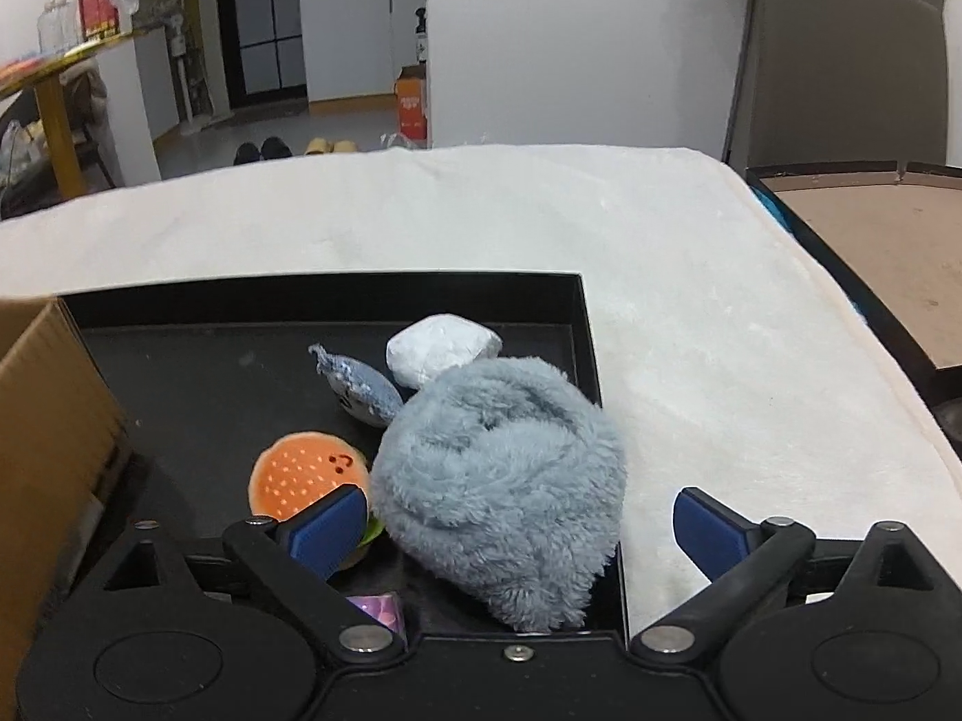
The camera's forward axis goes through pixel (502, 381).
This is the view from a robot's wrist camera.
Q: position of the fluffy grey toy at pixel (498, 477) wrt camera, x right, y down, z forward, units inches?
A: (-0.2, 1.1, 5.1)
